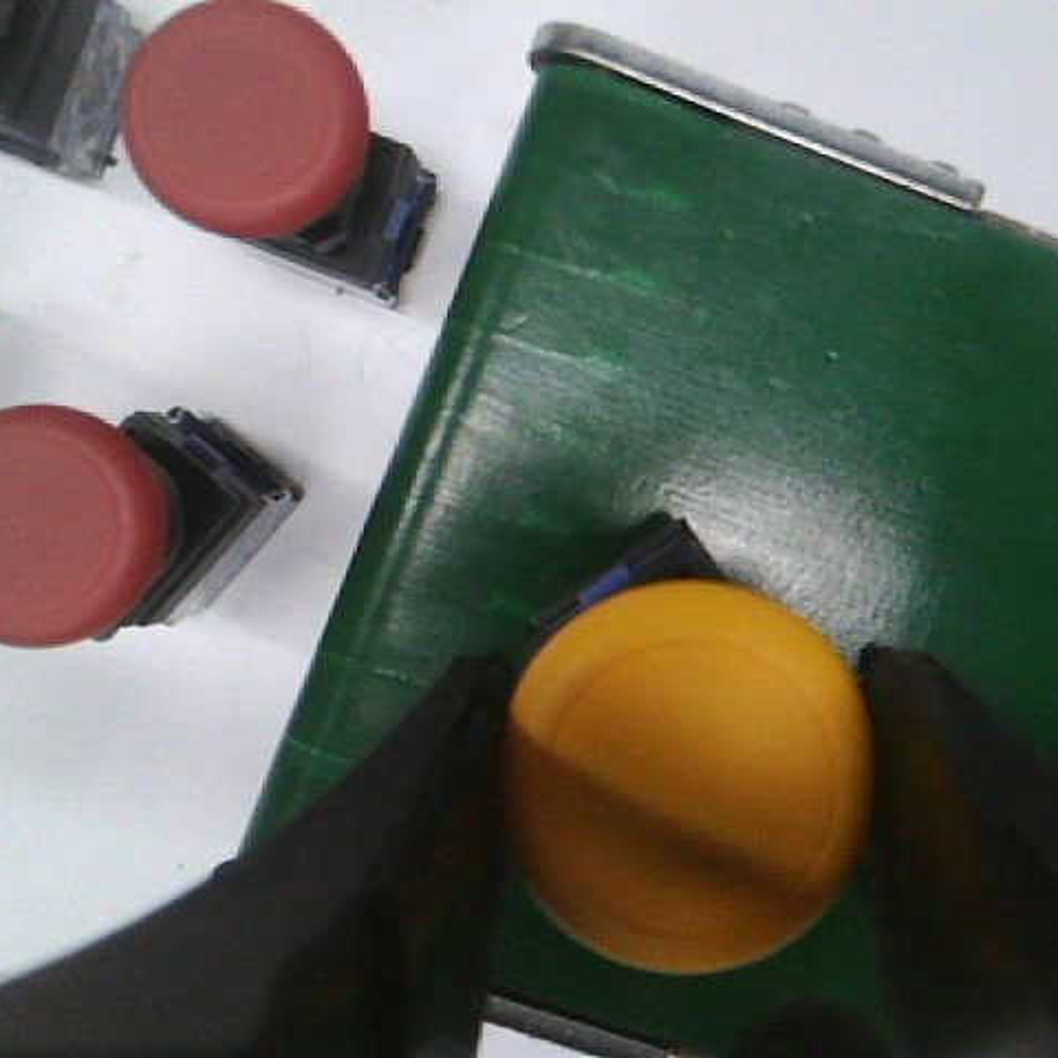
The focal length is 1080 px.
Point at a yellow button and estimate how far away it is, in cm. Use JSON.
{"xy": [688, 748], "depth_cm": 10.5}
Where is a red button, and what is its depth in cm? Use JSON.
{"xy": [71, 501], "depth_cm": 16.9}
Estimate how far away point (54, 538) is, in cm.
16.9
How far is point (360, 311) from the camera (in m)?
0.247
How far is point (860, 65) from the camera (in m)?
0.258
